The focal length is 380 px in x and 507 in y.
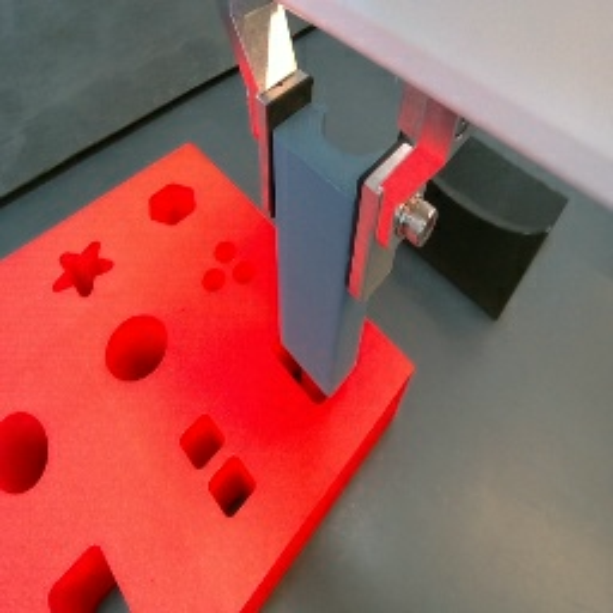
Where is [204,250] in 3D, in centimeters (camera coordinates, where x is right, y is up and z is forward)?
(-6.5, 3.0, 25.6)

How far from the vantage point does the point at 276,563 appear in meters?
0.174

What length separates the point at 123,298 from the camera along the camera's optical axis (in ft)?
0.771

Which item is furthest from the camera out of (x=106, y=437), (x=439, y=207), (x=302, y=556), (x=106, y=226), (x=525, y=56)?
(x=439, y=207)

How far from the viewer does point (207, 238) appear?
0.261 metres

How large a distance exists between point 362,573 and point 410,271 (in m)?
0.184

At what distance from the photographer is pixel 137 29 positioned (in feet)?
1.280

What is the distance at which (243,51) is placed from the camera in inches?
4.59

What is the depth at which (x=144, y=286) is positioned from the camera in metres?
0.240

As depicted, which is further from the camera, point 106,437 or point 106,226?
point 106,226

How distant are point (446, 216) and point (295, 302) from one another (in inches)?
7.03

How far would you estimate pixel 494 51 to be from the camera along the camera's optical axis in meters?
0.066

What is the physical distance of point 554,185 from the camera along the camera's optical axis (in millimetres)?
383

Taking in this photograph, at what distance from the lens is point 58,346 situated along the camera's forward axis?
21.8 cm

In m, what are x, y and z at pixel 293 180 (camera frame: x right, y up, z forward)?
(-0.002, 0.033, 0.129)

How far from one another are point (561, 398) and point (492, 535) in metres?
0.101

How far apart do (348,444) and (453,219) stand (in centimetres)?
16.6

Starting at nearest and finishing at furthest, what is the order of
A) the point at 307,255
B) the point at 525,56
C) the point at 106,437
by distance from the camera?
the point at 525,56 → the point at 307,255 → the point at 106,437

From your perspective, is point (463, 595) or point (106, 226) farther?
point (106, 226)

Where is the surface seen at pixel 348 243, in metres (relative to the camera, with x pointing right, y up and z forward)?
(0.016, 0.016, 0.123)

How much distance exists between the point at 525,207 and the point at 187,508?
326 mm

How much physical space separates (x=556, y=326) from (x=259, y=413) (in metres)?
0.249

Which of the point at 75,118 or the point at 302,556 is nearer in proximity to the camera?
the point at 302,556
